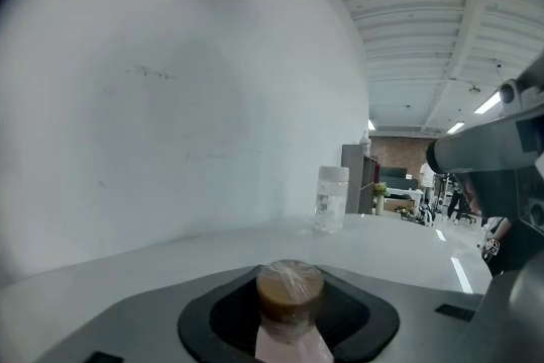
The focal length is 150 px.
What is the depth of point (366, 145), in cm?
110.6
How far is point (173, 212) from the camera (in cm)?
25.1
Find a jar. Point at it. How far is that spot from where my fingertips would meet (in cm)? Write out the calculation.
Where the fingertips would meet: at (296, 258), depth ≈ 11.0 cm
Jar: at (331, 198), depth ≈ 30.9 cm
Forward = object depth - fingertip depth = 30.9 - 11.0 = 19.9 cm
Right of the fingertips ≈ 8.7 cm
Down from the fingertips ≈ -3.2 cm
Straight-line distance = sqrt(forward^2 + right^2 + down^2) = sqrt(19.9^2 + 8.7^2 + (-3.2)^2) = 22.0 cm
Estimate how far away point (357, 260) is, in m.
0.220
